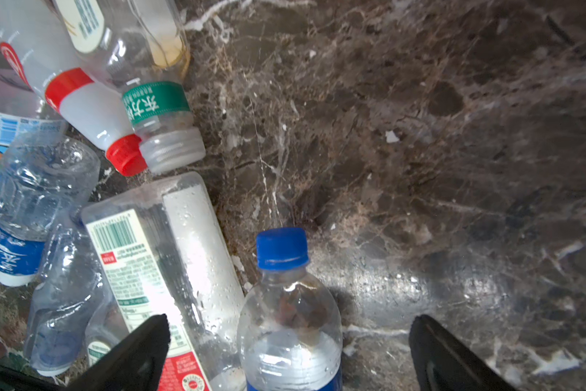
jaw alignment to the blue-capped bottle located at <289, 327>:
0.0 centimeters right, 3.1 centimeters down
the blue-capped bottle located at <289, 327> ahead of fingertips along the approach axis:
2.2 centimeters
